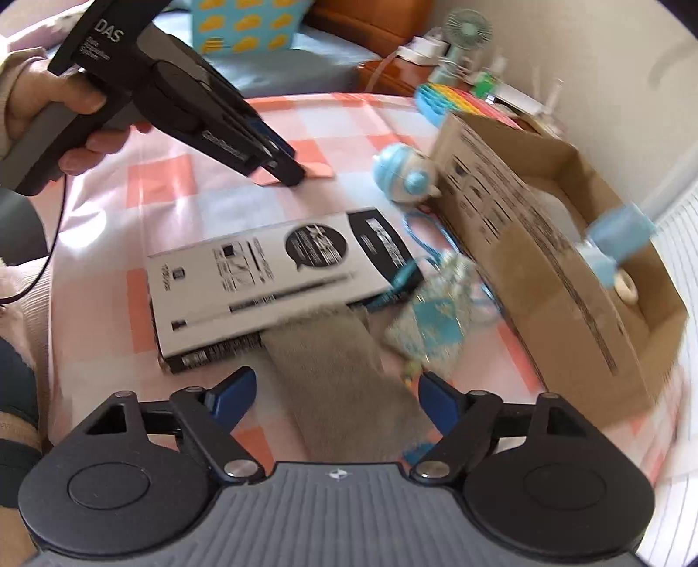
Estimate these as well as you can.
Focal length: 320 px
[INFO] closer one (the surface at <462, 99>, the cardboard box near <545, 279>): cardboard box near <545, 279>
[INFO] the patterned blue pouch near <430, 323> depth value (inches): 7.2
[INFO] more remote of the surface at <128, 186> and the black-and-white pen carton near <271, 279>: surface at <128, 186>
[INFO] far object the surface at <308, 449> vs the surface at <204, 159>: surface at <204, 159>
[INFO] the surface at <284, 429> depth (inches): 6.0
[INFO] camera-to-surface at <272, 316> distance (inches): 6.2
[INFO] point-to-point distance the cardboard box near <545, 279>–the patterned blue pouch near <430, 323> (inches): 3.3
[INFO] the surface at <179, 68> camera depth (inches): 4.9
